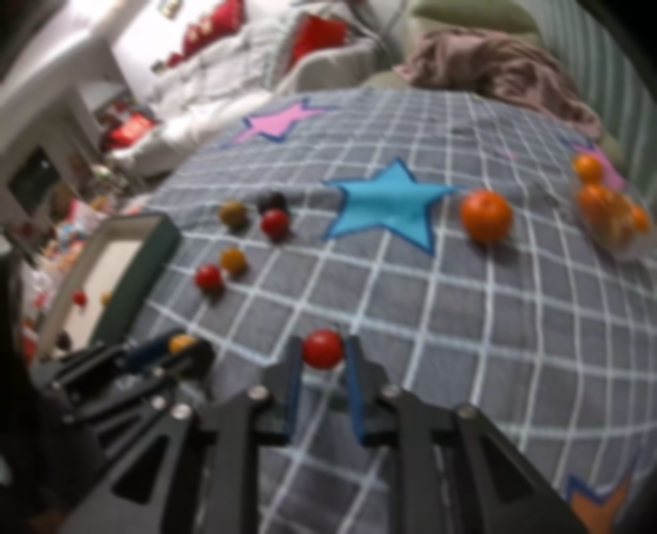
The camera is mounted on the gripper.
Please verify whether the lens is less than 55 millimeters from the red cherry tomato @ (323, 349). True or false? False
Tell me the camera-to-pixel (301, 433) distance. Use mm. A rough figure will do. Approximately 118 millimeters
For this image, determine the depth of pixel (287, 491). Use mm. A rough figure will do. Approximately 100 millimeters
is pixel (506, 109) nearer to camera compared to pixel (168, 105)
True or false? True
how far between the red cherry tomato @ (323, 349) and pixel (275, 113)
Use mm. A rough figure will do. Approximately 503 millimeters
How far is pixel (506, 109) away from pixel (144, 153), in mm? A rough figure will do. Approximately 2225 millimeters
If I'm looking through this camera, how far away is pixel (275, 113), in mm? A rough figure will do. Approximately 432 millimeters
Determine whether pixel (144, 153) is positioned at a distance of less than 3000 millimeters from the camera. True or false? True
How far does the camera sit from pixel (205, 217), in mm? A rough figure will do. Approximately 252 millimeters
